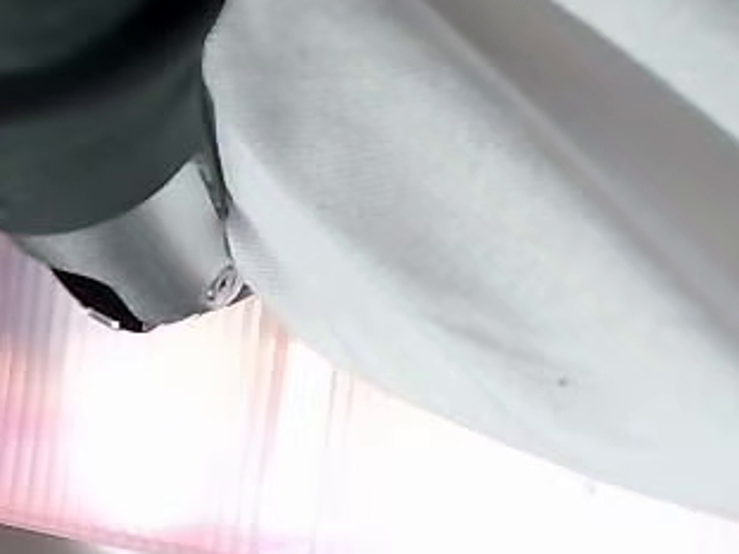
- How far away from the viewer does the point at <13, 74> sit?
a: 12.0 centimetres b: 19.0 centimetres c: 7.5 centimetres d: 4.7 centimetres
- c
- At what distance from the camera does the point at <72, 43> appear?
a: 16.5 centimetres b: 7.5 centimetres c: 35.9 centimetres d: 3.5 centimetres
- b
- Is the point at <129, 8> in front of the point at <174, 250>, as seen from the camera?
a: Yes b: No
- a
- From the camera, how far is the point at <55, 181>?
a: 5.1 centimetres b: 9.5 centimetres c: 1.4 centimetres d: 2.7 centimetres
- b
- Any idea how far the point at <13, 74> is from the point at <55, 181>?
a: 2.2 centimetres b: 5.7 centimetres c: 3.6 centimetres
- a
